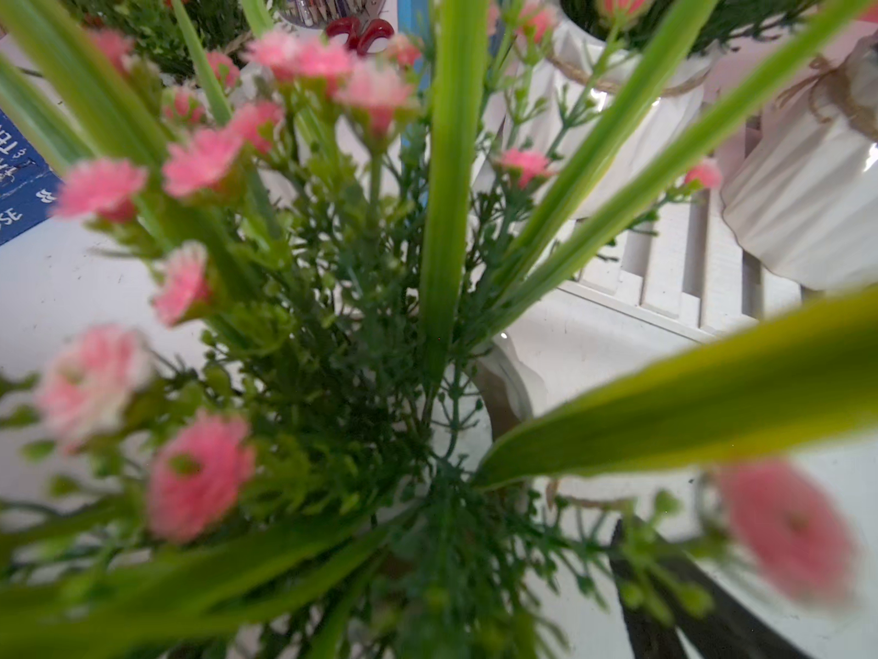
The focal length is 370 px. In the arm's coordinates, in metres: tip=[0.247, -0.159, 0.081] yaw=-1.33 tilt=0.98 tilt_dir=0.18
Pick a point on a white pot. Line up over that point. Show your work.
White pot: pixel (837, 213)
Where the gripper would land: (409, 535)
Offset right in the picture ≈ 0.196 m
Offset up in the picture ≈ 0.124 m
Picture right, in the arm's axes = (cos(yaw), sin(yaw)) = (cos(-1.33), sin(-1.33)) = (0.238, -0.971)
Picture up, in the arm's axes = (-sin(yaw), cos(yaw)) = (0.971, 0.238)
Move = offset right · picture right + offset up · picture up = 0.196 · (0.238, -0.971) + 0.124 · (0.971, 0.238) = (0.167, -0.161) m
Goal = tip + move = (0.247, -0.159) + (0.167, -0.161) = (0.414, -0.320) m
Distance to move = √(0.167² + (-0.161)²) = 0.232 m
Lined up before the move (within 0.02 m)? 0.232 ≥ 0.02, so no
